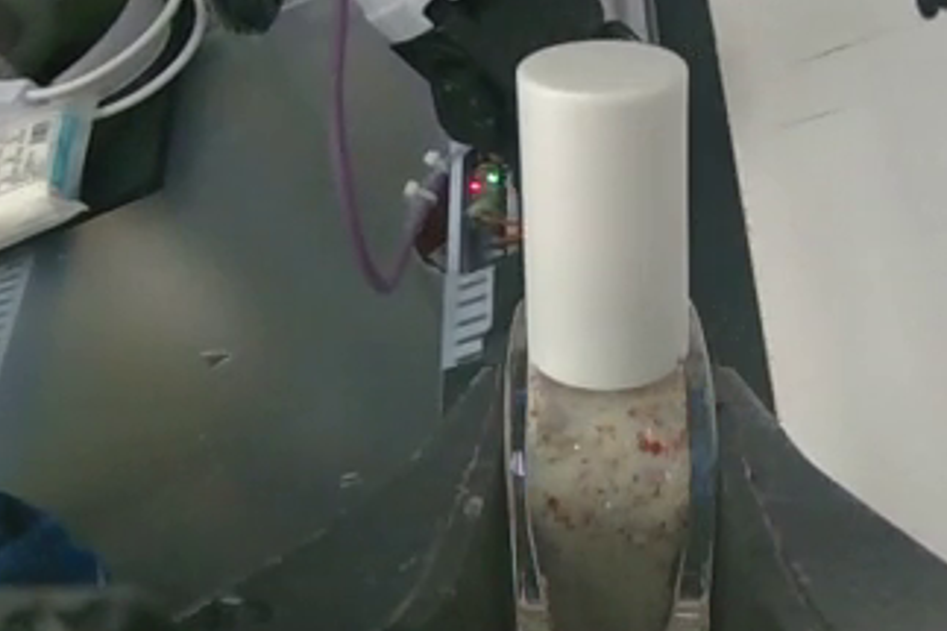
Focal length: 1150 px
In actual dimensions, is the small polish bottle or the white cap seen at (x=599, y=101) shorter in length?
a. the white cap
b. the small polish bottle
a
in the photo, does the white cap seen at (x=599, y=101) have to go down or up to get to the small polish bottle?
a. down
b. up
a
